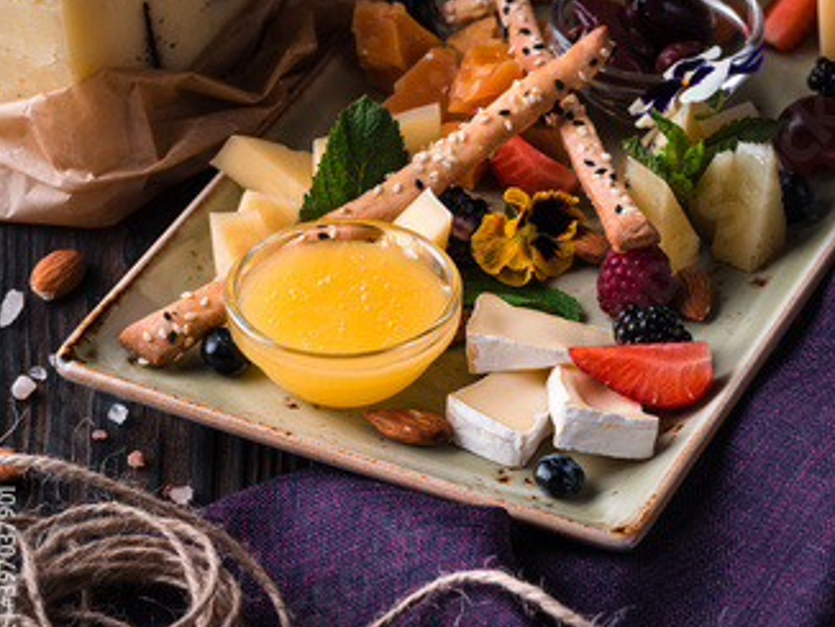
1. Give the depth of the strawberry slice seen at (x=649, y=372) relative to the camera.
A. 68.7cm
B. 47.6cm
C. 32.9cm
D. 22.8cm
A. 68.7cm
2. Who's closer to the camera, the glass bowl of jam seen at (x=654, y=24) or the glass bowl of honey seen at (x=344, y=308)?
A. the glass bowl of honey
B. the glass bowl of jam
A. the glass bowl of honey
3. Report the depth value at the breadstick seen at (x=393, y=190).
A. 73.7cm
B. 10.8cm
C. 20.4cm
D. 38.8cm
A. 73.7cm
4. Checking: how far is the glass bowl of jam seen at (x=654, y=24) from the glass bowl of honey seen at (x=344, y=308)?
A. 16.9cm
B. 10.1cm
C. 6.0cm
A. 16.9cm
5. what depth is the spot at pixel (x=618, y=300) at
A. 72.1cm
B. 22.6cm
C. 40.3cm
A. 72.1cm
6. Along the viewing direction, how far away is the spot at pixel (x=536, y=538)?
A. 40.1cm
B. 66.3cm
B. 66.3cm
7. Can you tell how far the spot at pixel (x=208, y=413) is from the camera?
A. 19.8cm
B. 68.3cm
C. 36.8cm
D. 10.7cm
B. 68.3cm
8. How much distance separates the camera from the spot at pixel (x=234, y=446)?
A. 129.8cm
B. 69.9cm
B. 69.9cm
